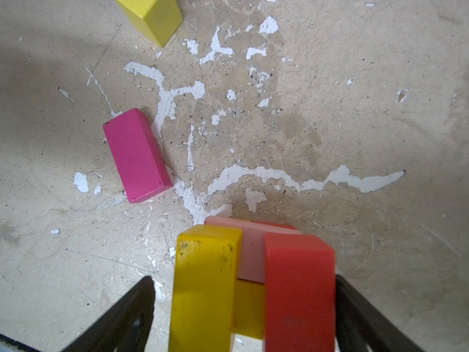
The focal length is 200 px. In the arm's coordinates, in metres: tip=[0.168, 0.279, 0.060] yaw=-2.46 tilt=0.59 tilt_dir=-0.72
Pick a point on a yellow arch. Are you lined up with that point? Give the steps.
Yellow arch: pixel (205, 289)
Spot straight below the gripper: (238, 288)
Offset right in the picture ≈ -0.014 m
Offset up in the picture ≈ 0.002 m
Picture right, in the arm's axes = (cos(yaw), sin(yaw)) = (cos(-2.46), sin(-2.46)) = (-0.777, -0.630)
Picture up, in the arm's axes = (-sin(yaw), cos(yaw)) = (0.630, -0.777)
Move = offset right × picture right + offset up × picture up = -0.014 × (-0.777, -0.630) + 0.002 × (0.630, -0.777) = (0.012, 0.007) m
Goal = tip + move = (0.168, 0.279) + (0.012, 0.007) = (0.180, 0.286) m
Length of the move = √(0.012² + 0.007²) = 0.014 m
Lined up (within 0.02 m)? 0.014 < 0.02, so yes
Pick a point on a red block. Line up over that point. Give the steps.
Red block: pixel (298, 292)
Spot straight below the gripper: (238, 288)
Offset right in the picture ≈ 0.026 m
Offset up in the picture ≈ 0.003 m
Picture right, in the arm's axes = (cos(yaw), sin(yaw)) = (cos(-2.46), sin(-2.46)) = (-0.777, -0.630)
Picture up, in the arm's axes = (-sin(yaw), cos(yaw)) = (0.630, -0.777)
Move = offset right × picture right + offset up × picture up = 0.026 × (-0.777, -0.630) + 0.003 × (0.630, -0.777) = (-0.018, -0.019) m
Goal = tip + move = (0.168, 0.279) + (-0.018, -0.019) = (0.150, 0.260) m
Length of the move = √((-0.018)² + (-0.019)²) = 0.026 m
Lined up to begin with (within 0.02 m)? 0.026 ≥ 0.02, so no
